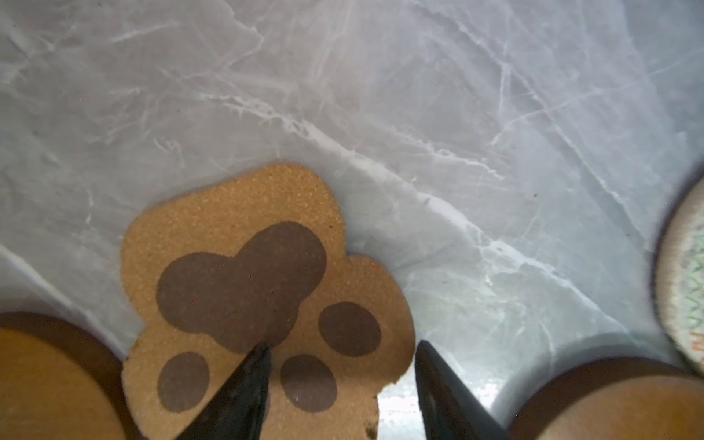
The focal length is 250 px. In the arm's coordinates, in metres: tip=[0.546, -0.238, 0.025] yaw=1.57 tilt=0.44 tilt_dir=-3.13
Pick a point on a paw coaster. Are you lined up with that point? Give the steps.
Paw coaster: at (235, 228)
Where the gripper would land: (341, 355)
Offset right in the image ≈ -0.040 m
Offset up in the image ≈ 0.047 m
Image right, in the arm's axes = (cos(yaw), sin(yaw)) = (cos(1.57), sin(1.57)) = (0.001, 1.000)
Image up, in the arm's axes = (-sin(yaw), cos(yaw)) = (-1.000, 0.001)
Move = offset right * image right + offset up * image up = -0.040 * (0.001, 1.000) + 0.047 * (-1.000, 0.001) = (-0.047, -0.040) m
New position = tip + move = (0.546, -0.238) + (-0.047, -0.040) = (0.499, -0.278) m
Distance to move = sqrt((-0.047)^2 + (-0.040)^2) = 0.062 m
Lined up (within 0.02 m)? 0.062 >= 0.02, so no
